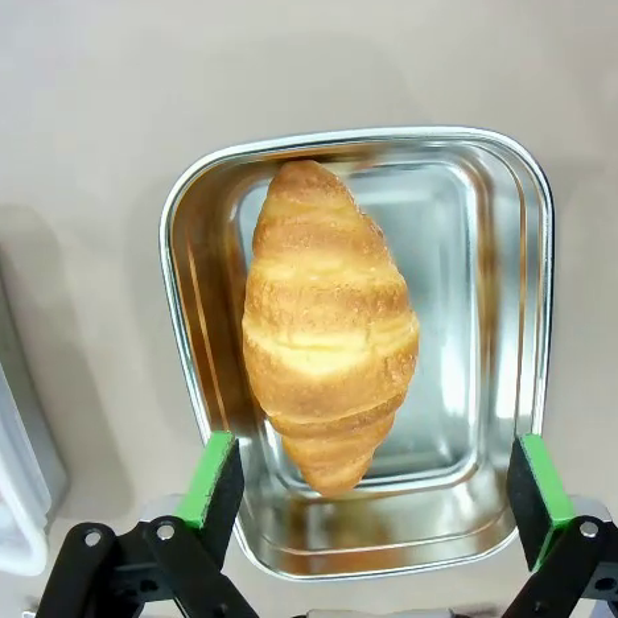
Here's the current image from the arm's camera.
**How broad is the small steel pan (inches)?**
5 inches.

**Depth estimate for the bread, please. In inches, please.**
6 inches.

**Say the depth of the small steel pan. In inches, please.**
6 inches.

